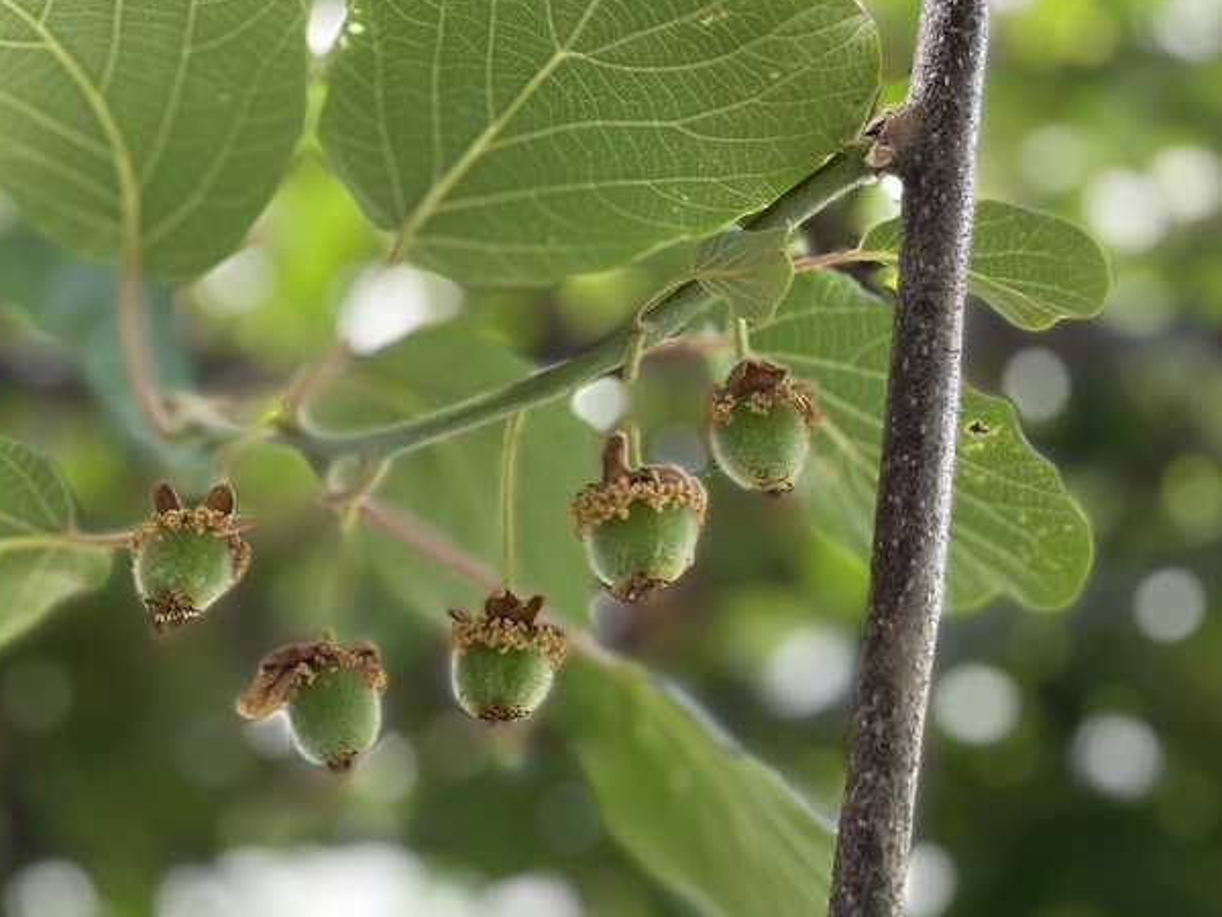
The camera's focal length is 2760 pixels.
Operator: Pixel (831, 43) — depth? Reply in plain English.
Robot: It's about 35.2cm away.
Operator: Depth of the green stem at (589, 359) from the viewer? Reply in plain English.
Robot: Depth: 34.6cm.
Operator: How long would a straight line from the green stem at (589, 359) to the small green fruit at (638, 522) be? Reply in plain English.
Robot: Roughly 2.6cm.
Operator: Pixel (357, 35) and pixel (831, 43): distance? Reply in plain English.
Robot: Approximately 7.2cm.
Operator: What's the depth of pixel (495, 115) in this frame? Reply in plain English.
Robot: It's 39.4cm away.
